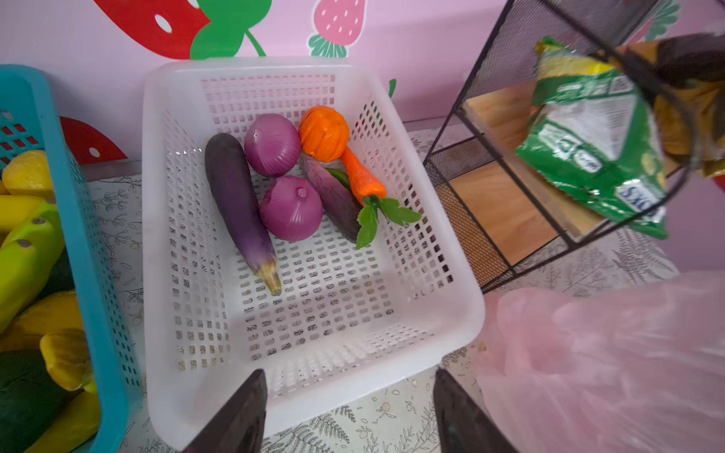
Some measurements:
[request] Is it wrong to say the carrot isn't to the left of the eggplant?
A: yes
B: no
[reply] B
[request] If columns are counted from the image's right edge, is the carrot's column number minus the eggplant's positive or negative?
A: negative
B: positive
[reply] A
